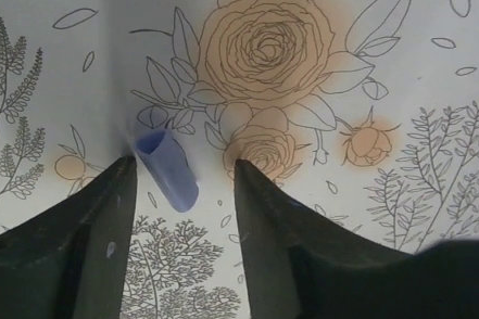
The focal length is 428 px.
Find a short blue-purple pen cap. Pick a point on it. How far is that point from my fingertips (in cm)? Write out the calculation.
Where the fingertips would meet: pixel (183, 168), depth ≈ 14.9 cm
Short blue-purple pen cap: pixel (167, 168), depth ≈ 14.5 cm
Ahead = object depth − fingertip depth = 14.5 − 14.9 = -0.4 cm
Right of the fingertips ≈ -0.5 cm
Down from the fingertips ≈ 0.0 cm
Total distance = √(ahead² + right² + down²) = √((-0.4)² + (-0.5)² + 0.0²) = 0.6 cm
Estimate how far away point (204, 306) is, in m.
0.205
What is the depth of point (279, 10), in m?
0.121
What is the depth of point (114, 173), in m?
0.124
